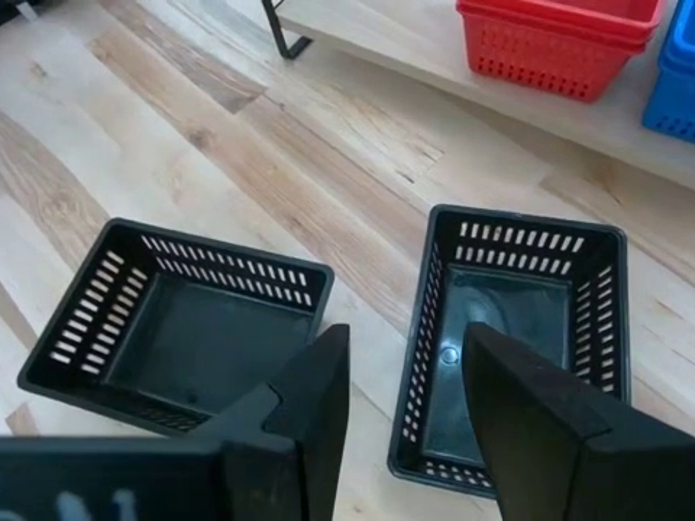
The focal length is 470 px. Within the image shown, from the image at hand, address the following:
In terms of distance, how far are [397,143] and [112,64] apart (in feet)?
0.968

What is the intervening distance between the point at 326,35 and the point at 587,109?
0.678ft

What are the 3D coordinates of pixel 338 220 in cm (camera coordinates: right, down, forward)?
(-0.6, -3.0, 35.3)

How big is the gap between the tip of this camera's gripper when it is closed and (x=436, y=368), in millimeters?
196

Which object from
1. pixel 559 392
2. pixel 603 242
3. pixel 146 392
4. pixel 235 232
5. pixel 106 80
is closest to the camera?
pixel 559 392

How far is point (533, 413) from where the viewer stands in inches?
2.73

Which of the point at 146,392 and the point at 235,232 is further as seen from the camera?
the point at 235,232

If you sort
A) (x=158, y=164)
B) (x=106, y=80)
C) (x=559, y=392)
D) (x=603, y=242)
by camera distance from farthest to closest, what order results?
(x=106, y=80) → (x=158, y=164) → (x=603, y=242) → (x=559, y=392)

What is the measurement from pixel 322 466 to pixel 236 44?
0.460 m

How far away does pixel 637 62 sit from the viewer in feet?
1.075

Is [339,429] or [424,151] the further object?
[424,151]

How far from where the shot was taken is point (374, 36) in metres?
0.371

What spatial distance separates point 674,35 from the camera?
242mm

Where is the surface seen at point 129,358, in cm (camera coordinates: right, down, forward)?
(-14.5, 6.5, 32.0)

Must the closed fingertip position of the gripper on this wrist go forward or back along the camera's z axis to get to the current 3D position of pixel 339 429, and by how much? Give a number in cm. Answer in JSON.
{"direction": "back", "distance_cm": 2.0}

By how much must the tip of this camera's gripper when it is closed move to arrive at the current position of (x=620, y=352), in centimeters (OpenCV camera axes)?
(12.5, 2.8, 12.7)

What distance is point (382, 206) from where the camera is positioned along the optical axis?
1.162 feet

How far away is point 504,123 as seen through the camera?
14.72 inches

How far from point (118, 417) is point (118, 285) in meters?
0.099

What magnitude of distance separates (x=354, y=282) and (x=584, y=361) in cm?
15.3

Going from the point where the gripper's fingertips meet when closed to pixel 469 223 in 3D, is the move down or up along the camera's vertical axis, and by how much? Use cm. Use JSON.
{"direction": "up", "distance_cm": 4.2}

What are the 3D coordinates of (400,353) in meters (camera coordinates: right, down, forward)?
(0.034, 0.060, 0.302)

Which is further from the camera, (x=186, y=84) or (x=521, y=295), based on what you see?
(x=186, y=84)

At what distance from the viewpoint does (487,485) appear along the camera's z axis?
0.226m

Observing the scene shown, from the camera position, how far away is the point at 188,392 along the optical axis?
12.02 inches

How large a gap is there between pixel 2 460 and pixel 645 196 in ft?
1.265

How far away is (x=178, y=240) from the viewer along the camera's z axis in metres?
0.302
